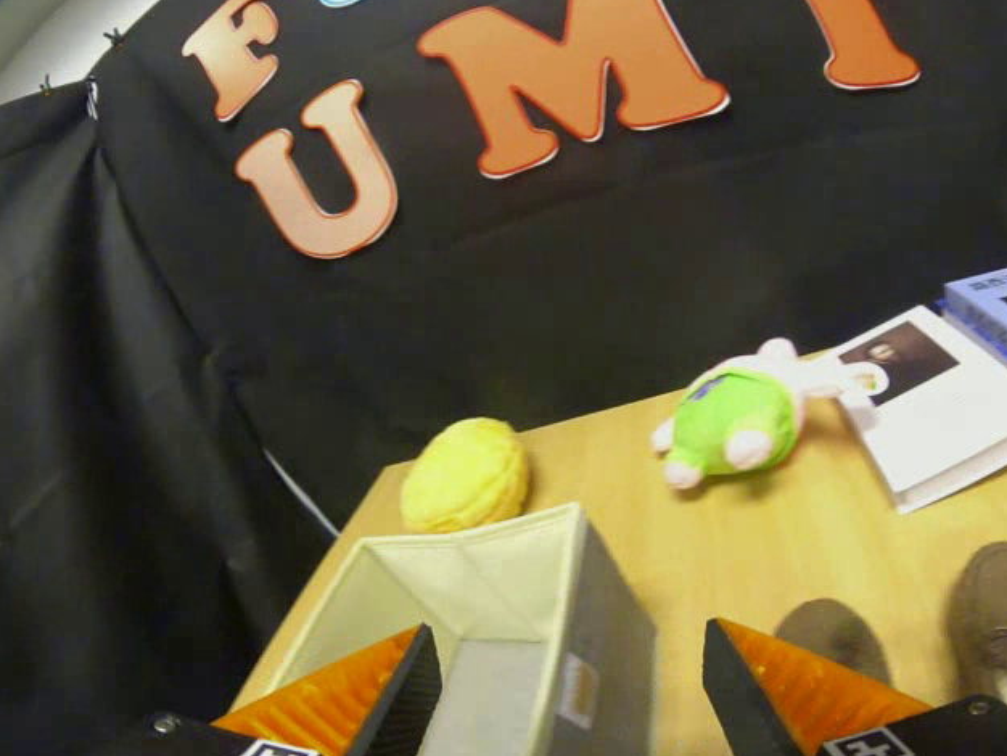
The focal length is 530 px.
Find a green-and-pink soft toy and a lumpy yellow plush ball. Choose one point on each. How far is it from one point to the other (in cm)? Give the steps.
Green-and-pink soft toy: at (727, 435), depth: about 42.1 cm
Lumpy yellow plush ball: at (470, 475), depth: about 54.6 cm
Gap across the image: about 24.1 cm
Depth gap = 54.6 - 42.1 = 12.5 cm
Total distance = sqrt(gap across the image^2 + depth gap^2) = sqrt(24.1^2 + 12.5^2) = 27.1 cm
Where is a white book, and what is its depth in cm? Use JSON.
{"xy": [957, 419], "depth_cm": 36.1}
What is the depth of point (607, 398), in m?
0.820
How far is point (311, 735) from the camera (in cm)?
7.8
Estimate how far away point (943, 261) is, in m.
0.597
